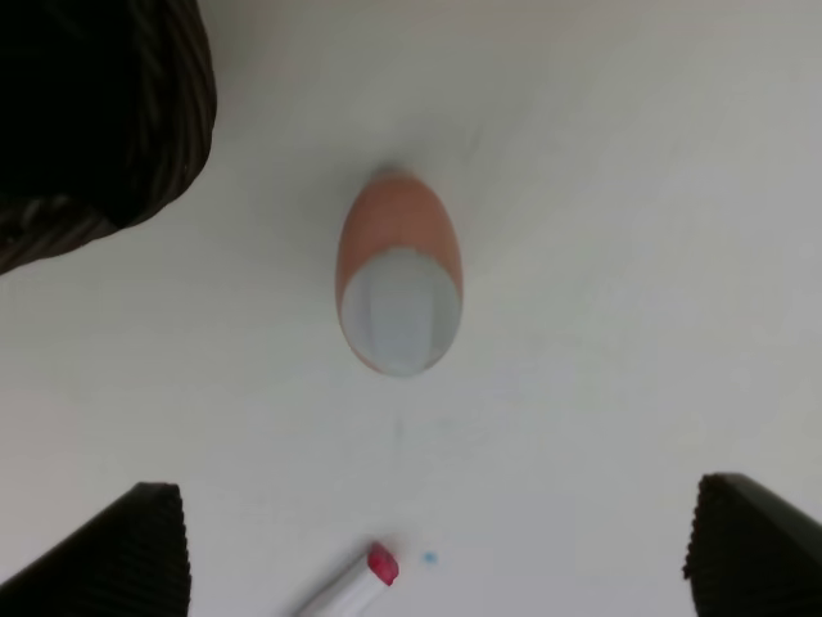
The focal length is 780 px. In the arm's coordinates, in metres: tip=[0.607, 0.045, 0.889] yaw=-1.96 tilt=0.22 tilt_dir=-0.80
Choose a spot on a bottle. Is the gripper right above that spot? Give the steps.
Bottle: at (400, 273)
Where the gripper would land: (386, 309)
Gap right in the image ≈ -0.002 m
Gap up in the image ≈ 0.028 m
Image right, in the arm's axes = (cos(yaw), sin(yaw)) = (cos(-1.96), sin(-1.96)) = (-0.379, -0.925)
Image up, in the arm's axes = (-sin(yaw), cos(yaw)) = (0.925, -0.379)
Move = gap right × image right + gap up × image up = -0.002 × (-0.379, -0.925) + 0.028 × (0.925, -0.379) = (0.027, -0.009) m
Target = tip + move = (0.607, 0.045) + (0.027, -0.009) = (0.634, 0.036) m
Distance to move = √(0.027² + (-0.009)²) = 0.028 m
Lined up (within 0.02 m)? 0.028 ≥ 0.02, so no
